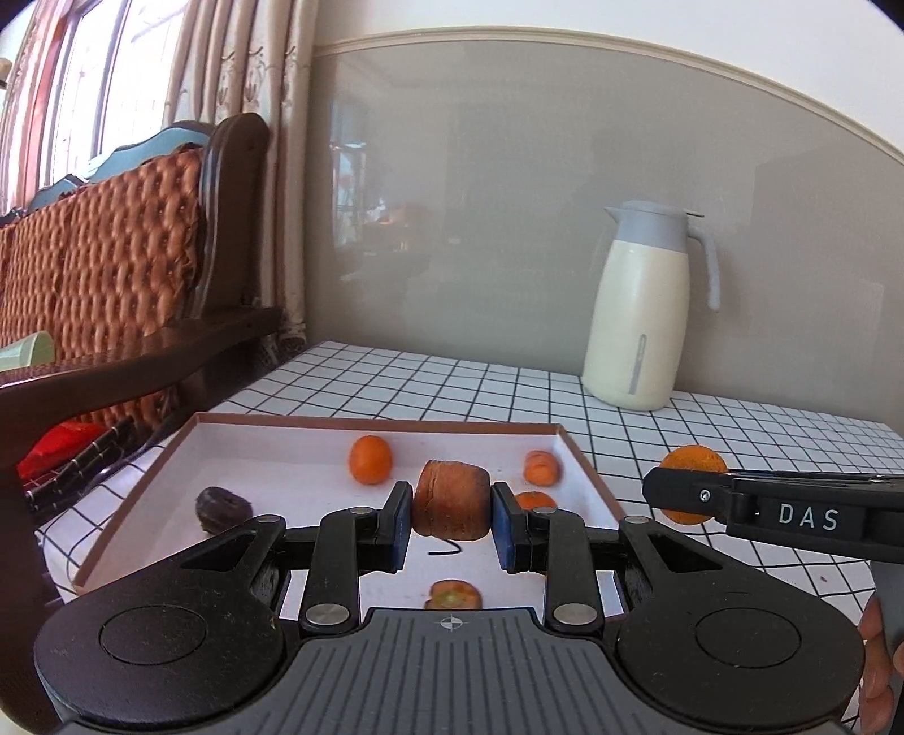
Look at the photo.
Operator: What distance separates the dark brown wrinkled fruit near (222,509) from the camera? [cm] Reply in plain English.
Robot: The depth of the dark brown wrinkled fruit near (222,509) is 24.9 cm.
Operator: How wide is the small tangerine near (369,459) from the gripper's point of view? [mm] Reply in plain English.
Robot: Side to side, the width of the small tangerine near (369,459) is about 36 mm.
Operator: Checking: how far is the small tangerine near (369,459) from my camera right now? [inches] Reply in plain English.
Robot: The camera is separated from the small tangerine near (369,459) by 12.9 in.
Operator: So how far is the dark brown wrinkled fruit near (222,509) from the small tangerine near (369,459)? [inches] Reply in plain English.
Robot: The dark brown wrinkled fruit near (222,509) and the small tangerine near (369,459) are 4.8 in apart.
